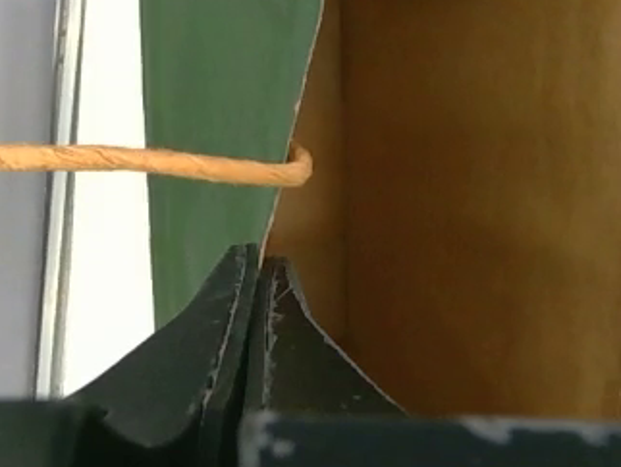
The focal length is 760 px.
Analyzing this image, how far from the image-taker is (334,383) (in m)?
0.084

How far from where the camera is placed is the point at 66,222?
51.0 centimetres

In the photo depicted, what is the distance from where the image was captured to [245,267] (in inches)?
5.13

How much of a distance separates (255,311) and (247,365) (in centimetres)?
1.8

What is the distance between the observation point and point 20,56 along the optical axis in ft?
1.608

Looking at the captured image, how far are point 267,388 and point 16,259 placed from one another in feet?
1.594

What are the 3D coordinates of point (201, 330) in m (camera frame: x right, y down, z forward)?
(-0.014, 0.013, 0.100)

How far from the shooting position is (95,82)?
0.468 metres

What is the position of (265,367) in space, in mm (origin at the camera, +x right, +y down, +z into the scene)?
(-5, 15, 88)

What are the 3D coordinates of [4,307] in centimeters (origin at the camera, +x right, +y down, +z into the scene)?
(-21.2, 5.1, 52.2)

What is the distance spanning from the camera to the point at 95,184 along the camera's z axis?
0.482 meters

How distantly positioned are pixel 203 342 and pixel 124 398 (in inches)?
0.76

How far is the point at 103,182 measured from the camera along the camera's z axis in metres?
0.480

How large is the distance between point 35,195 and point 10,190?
0.025 meters

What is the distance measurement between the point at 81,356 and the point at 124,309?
0.049m

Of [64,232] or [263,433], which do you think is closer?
[263,433]

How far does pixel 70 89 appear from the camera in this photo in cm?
49.8

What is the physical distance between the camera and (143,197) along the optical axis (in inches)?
18.50

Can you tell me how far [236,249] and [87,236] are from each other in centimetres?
37.2
